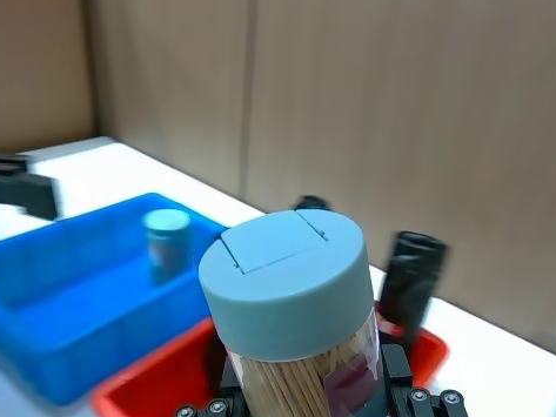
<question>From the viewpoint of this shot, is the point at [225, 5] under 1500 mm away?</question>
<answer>yes</answer>
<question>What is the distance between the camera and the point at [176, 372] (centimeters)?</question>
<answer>Maybe 37.5 cm.</answer>
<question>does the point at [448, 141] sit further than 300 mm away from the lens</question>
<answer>yes</answer>
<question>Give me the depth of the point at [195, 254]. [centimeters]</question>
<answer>54.9 cm, roughly.</answer>
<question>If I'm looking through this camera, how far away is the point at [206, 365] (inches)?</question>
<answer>Approximately 15.5 in.</answer>
